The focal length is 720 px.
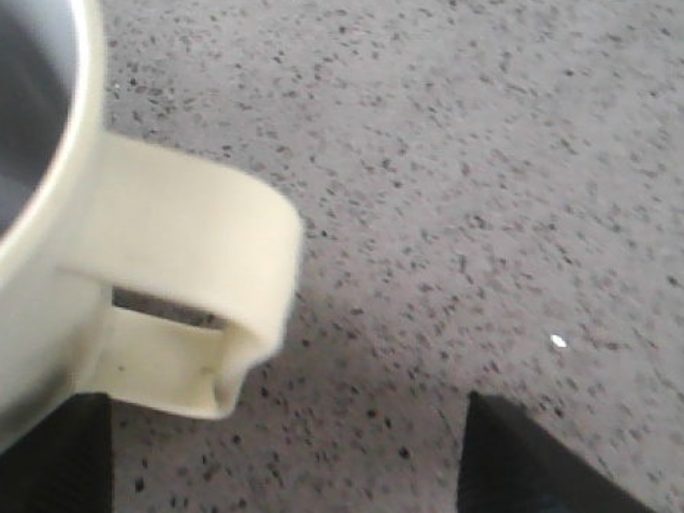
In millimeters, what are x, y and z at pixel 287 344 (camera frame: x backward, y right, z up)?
(-169, -13, -21)

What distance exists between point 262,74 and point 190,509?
0.371 feet

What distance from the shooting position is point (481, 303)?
0.187 metres

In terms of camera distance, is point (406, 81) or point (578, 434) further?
point (406, 81)

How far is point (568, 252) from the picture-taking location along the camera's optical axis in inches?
7.86

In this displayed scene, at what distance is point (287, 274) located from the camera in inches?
3.57

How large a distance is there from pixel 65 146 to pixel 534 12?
19.1 centimetres

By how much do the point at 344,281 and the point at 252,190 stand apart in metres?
0.091

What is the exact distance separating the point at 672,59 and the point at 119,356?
0.627ft

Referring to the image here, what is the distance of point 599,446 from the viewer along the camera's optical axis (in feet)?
0.590

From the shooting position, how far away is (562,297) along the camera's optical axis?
0.194 m

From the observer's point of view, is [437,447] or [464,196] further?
[464,196]

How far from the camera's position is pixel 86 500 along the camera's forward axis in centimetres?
9.8

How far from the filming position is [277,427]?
160 mm

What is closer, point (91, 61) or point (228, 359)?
point (91, 61)

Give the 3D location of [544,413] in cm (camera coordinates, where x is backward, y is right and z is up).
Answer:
(-18.0, 4.9, -3.8)

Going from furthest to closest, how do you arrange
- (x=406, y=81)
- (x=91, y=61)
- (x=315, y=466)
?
(x=406, y=81), (x=315, y=466), (x=91, y=61)

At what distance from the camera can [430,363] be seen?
17.7 cm

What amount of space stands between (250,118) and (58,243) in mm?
123

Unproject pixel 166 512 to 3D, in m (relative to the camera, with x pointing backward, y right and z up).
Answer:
(-0.146, -0.036, -0.053)

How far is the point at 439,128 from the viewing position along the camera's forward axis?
0.670 ft

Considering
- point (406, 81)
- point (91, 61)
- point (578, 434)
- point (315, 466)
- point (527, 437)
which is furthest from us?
point (406, 81)

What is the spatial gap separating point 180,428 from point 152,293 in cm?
8.1
